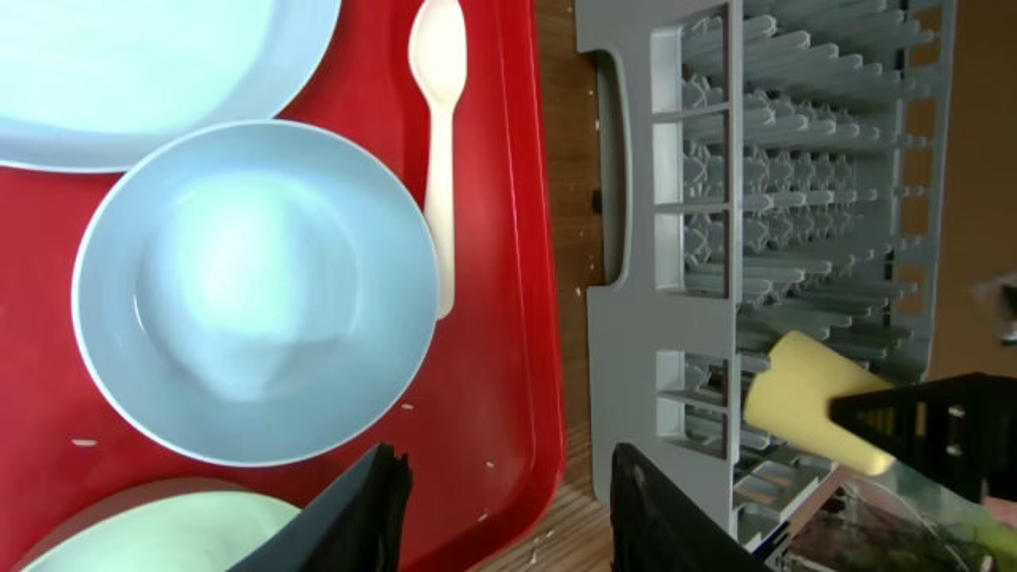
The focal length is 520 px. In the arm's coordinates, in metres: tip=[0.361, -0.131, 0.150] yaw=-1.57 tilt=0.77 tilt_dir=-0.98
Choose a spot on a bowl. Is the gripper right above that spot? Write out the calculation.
Bowl: at (255, 294)
Going straight down, the gripper lands at: (273, 347)
Offset right in the picture ~ -0.007 m
Offset up in the picture ~ 0.023 m
Picture right, in the arm's axes = (cos(yaw), sin(yaw)) = (cos(-1.57), sin(-1.57)) = (0.001, -1.000)
Picture up, in the arm's axes = (-sin(yaw), cos(yaw)) = (1.000, 0.001)
Move = offset right * picture right + offset up * picture up = -0.007 * (0.001, -1.000) + 0.023 * (1.000, 0.001) = (0.023, 0.007) m
Target = tip + move = (0.361, -0.131) + (0.023, 0.007) = (0.384, -0.124) m
Length of the move = sqrt(0.023**2 + 0.007**2) = 0.024 m
Lined up (within 0.02 m)? 0.024 >= 0.02, so no
